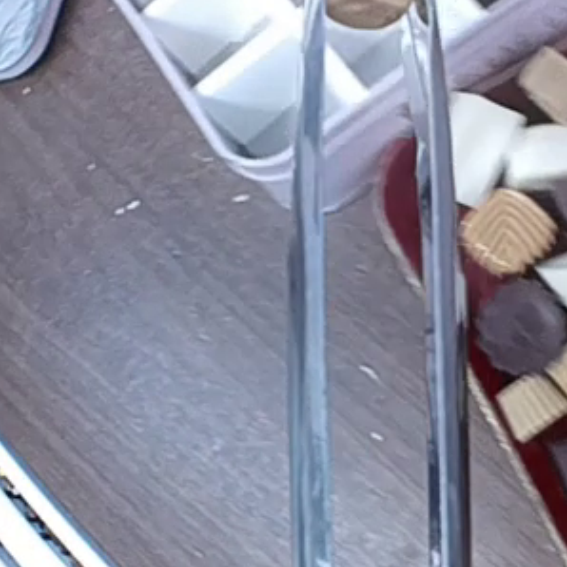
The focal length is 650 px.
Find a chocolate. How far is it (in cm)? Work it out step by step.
Pixel: (524, 322)
Endpoints: (492, 360), (555, 296)
Apparent span = √((555 − 492)² + (360 − 296)²) = 90 px
Physical span ≈ 2.9 cm
Depth = focal length × physical span ÷ apparent span = 650 × 2.9 ÷ 90 = 20.9 cm
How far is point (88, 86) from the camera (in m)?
0.27
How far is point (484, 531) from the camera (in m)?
0.22
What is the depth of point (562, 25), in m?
0.20
